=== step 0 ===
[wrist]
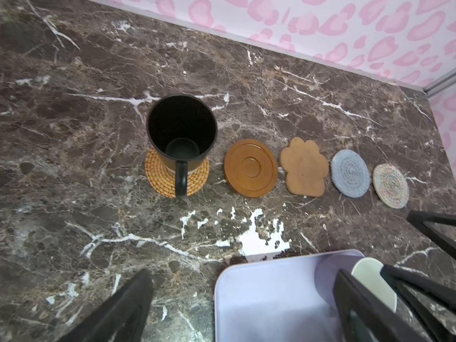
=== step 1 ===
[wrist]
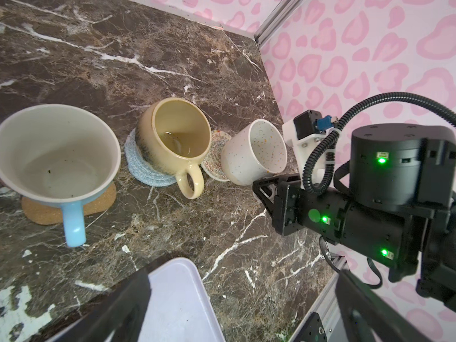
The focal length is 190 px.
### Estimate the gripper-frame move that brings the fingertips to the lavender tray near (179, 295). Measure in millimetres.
Left 92 millimetres, down 203 millimetres and forward 121 millimetres.

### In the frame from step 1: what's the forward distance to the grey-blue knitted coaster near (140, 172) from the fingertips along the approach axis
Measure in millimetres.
Roughly 206 millimetres.

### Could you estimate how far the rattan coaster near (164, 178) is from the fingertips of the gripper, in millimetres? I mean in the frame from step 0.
Roughly 263 millimetres.

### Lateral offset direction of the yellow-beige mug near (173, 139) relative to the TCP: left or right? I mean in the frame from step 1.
Left.

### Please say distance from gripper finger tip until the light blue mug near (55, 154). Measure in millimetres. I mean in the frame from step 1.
Roughly 277 millimetres.

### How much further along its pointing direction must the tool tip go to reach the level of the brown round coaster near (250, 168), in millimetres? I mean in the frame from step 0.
Roughly 272 millimetres.

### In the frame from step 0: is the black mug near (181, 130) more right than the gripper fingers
No.

